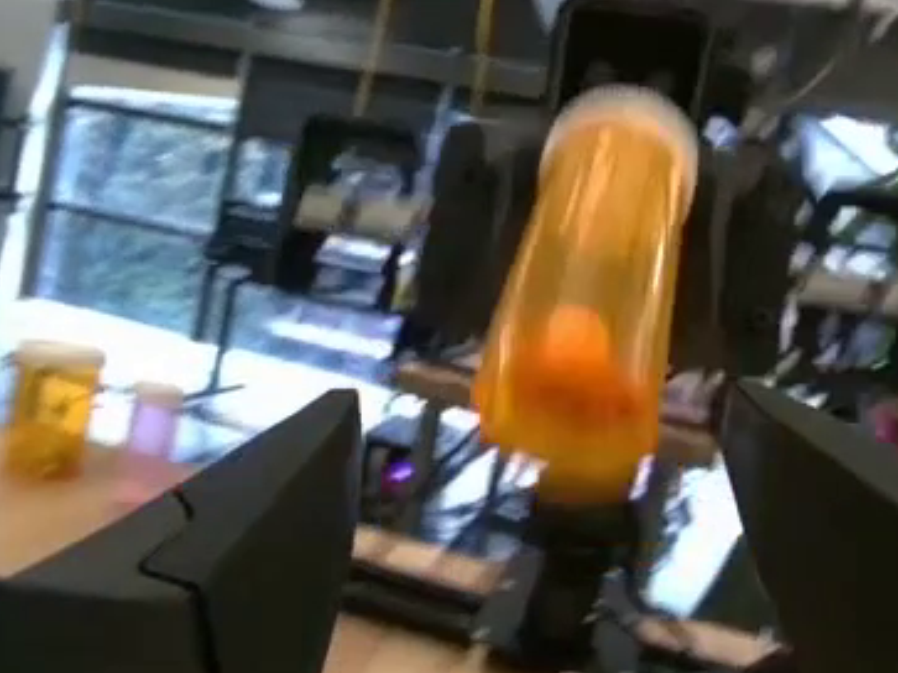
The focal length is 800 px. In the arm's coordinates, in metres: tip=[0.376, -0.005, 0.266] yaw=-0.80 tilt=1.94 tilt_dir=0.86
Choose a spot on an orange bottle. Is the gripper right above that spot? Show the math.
Orange bottle: at (572, 372)
Spot straight below the gripper: (542, 421)
Error right in the picture ~ 0.002 m
Error up in the picture ~ -0.010 m, after correcting for the viewing angle (in raw pixels, the point is above the landing spot)
Picture right, in the arm's axes = (cos(yaw), sin(yaw)) = (cos(-0.80), sin(-0.80)) = (0.697, -0.717)
Picture up, in the arm's axes = (-sin(yaw), cos(yaw)) = (0.717, 0.697)
Move = error right * picture right + error up * picture up = 0.002 * (0.697, -0.717) + (-0.010) * (0.717, 0.697) = (-0.006, -0.008) m
New position = tip + move = (0.376, -0.005) + (-0.006, -0.008) = (0.370, -0.013) m
Length of the move = sqrt((-0.006)**2 + (-0.008)**2) = 0.010 m
Lined up (within 0.02 m)? 0.010 < 0.02, so yes
